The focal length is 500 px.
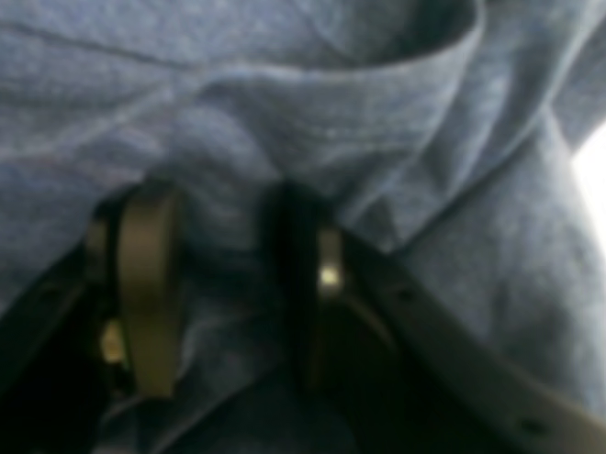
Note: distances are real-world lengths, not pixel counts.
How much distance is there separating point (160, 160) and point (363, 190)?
0.143 ft

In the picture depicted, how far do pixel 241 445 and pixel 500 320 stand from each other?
6.3cm

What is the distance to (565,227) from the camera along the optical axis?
108mm

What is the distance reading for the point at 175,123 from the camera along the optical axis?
0.104 m

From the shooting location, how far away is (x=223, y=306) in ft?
0.375

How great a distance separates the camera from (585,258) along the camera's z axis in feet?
0.363

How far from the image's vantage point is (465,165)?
10.8cm

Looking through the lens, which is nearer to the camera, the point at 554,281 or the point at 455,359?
the point at 455,359

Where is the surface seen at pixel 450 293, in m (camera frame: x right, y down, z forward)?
(0.030, 0.014, 0.110)

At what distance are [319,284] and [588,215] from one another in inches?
2.37

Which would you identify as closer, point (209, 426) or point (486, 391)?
point (486, 391)

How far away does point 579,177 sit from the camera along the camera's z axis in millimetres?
111

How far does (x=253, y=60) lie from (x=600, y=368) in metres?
0.096

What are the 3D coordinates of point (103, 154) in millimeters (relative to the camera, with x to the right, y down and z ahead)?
(-43, -16, 104)

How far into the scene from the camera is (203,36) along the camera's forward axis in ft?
0.332

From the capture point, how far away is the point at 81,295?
8.1 cm

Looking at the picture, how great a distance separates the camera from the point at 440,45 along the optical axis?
10.0cm

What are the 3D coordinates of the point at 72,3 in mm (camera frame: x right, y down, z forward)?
(-47, -46, 98)

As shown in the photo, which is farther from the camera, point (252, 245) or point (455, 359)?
point (252, 245)

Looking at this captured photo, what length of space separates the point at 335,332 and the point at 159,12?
0.235 feet

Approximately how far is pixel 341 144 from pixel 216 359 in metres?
0.056
